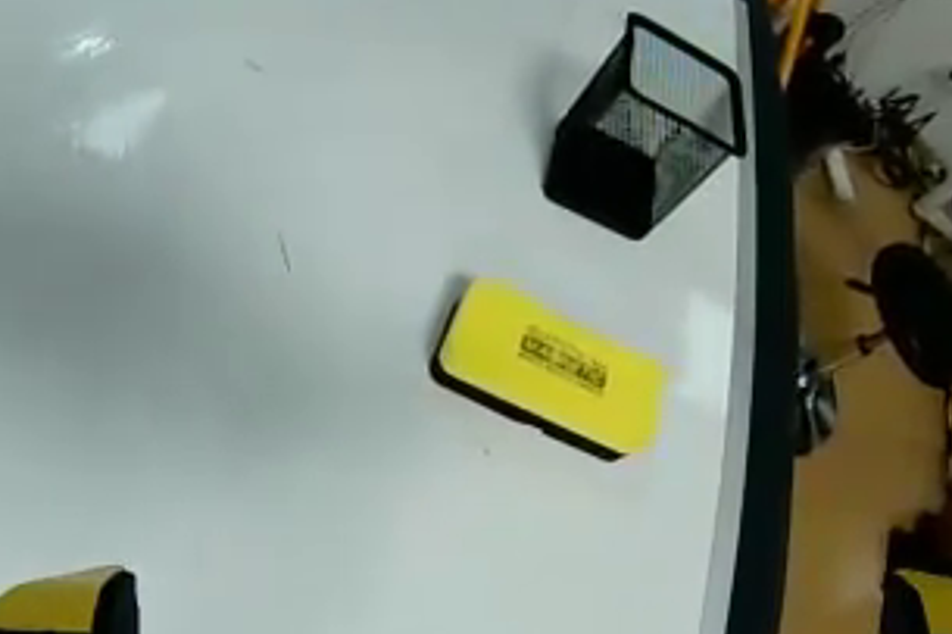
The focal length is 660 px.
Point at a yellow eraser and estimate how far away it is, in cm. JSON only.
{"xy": [516, 360], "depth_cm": 30.1}
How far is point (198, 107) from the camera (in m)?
0.317
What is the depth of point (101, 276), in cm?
25.8
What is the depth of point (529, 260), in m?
0.359
